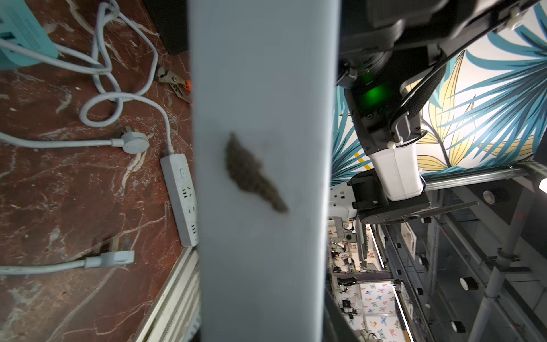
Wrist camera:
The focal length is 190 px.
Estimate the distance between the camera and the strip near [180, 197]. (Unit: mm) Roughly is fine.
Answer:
Roughly 370 mm from the viewpoint.
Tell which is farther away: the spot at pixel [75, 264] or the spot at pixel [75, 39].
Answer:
The spot at pixel [75, 39] is farther.
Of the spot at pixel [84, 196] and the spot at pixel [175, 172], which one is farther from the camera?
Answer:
My answer is the spot at pixel [175, 172].
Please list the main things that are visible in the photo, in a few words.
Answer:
Power strip, white cables, plugs, reddish marbled surface, pale vertical panel, robotic equipment, leaf-patterned wall
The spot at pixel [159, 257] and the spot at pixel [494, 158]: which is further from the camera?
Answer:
That's the spot at pixel [494, 158].
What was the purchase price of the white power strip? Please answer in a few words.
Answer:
It cannot be determined from the photo.
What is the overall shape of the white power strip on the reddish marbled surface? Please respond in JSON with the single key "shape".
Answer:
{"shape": "elongated rectangle"}
